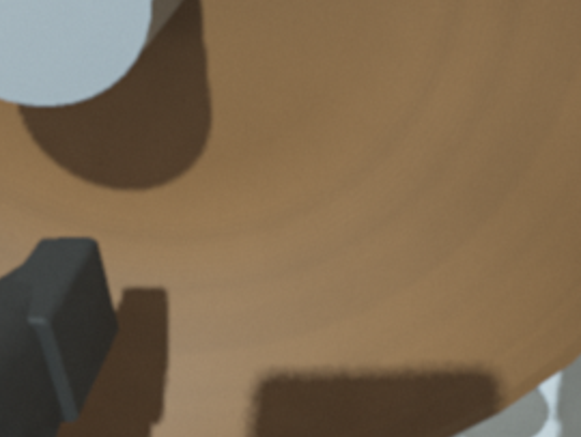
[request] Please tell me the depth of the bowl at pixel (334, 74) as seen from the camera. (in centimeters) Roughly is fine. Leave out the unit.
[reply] 13
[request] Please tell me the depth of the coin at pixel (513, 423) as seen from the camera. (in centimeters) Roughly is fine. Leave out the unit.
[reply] 17
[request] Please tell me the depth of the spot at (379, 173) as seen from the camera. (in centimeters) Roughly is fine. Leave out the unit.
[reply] 14
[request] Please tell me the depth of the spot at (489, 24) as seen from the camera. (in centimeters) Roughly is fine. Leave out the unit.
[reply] 12
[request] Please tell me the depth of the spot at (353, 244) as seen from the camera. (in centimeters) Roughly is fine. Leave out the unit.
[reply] 14
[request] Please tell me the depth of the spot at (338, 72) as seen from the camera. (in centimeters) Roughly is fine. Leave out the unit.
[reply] 13
